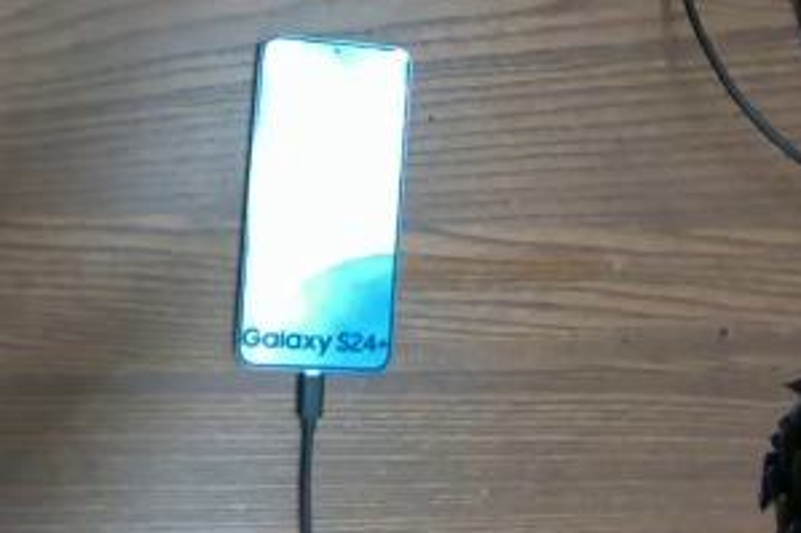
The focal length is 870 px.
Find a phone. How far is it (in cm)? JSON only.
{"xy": [320, 229], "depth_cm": 41.7}
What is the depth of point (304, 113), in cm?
41.9
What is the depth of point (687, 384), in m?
0.46
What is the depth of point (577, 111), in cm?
45.5
